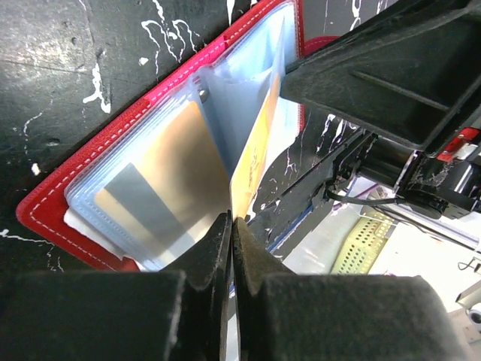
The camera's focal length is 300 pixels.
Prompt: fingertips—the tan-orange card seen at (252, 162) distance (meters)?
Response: 0.032 meters

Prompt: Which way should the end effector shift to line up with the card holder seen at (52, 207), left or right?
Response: left

